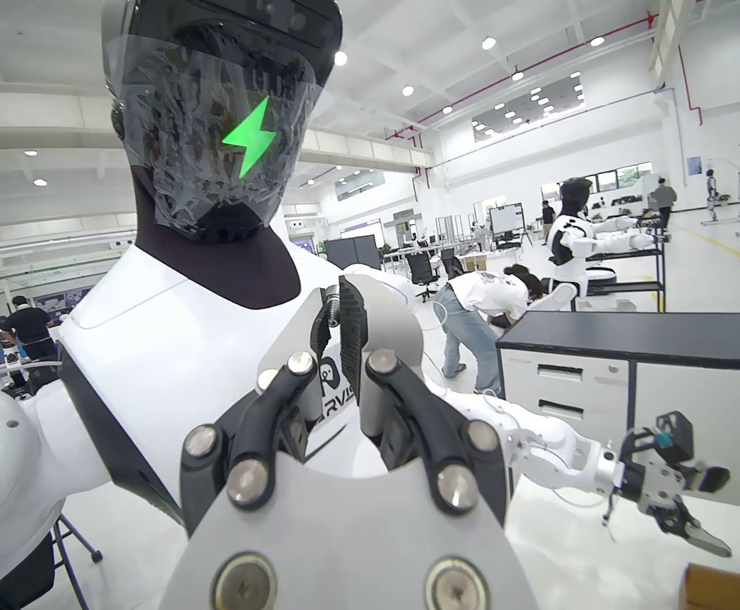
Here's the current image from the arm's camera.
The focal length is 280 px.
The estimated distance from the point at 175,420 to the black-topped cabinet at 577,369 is 100 centimetres.
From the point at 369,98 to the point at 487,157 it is 302 centimetres.
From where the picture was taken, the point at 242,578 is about 4 centimetres away.
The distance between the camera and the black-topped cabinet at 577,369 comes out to 80 centimetres.
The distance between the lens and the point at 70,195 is 415 centimetres.
